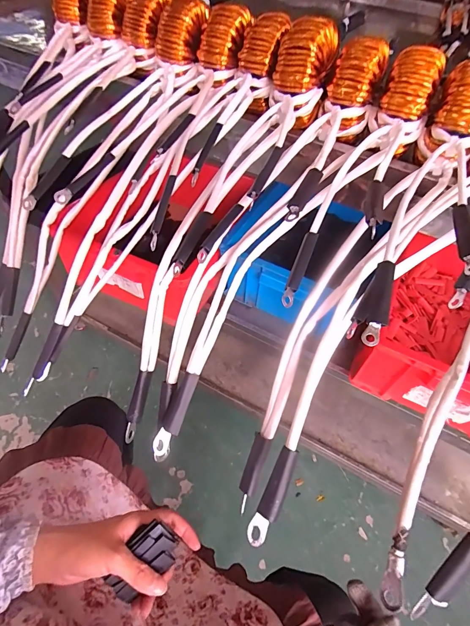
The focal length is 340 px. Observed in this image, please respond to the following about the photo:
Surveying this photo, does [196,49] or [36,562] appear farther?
[196,49]

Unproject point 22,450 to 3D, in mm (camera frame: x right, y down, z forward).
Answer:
(-329, 212, 518)

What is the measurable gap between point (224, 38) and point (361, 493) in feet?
3.797

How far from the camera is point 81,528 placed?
0.340 m

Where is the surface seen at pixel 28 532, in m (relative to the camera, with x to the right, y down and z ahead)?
(-0.196, 0.209, 0.319)

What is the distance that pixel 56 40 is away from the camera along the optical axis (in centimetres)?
43.3

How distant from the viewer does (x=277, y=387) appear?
321mm

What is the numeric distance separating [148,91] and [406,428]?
3.533 ft

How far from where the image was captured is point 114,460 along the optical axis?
1.862 ft

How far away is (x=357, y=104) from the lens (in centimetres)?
33.4

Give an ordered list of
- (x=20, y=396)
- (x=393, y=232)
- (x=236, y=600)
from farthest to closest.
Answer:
(x=20, y=396) > (x=236, y=600) > (x=393, y=232)

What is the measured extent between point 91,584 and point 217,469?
2.118 ft

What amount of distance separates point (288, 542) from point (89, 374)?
851 millimetres

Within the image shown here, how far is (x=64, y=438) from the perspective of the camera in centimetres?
52.6

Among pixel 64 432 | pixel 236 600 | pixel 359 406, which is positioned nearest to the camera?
pixel 236 600

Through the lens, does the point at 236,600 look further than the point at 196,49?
Yes

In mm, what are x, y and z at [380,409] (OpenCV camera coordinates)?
(451, 298, 1039)

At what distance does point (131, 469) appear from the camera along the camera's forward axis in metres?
0.594

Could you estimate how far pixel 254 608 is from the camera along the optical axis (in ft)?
1.478

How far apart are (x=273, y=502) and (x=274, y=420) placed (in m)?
0.069

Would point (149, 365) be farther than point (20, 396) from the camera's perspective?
No

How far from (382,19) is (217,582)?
1.272 m

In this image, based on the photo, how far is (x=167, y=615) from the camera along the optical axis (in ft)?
1.482
